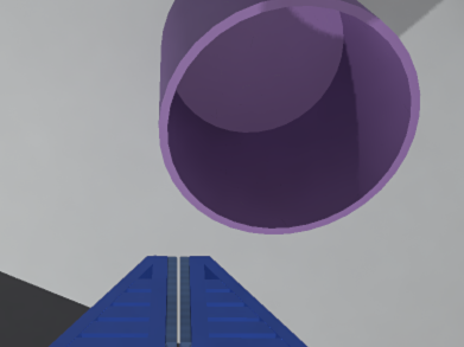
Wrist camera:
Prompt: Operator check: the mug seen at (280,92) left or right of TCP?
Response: Right.

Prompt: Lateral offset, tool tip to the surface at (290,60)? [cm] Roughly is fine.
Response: Right by 5 centimetres.

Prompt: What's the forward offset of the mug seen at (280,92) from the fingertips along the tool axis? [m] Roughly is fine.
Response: 0.15 metres.

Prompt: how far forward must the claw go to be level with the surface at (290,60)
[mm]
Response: 152 millimetres.

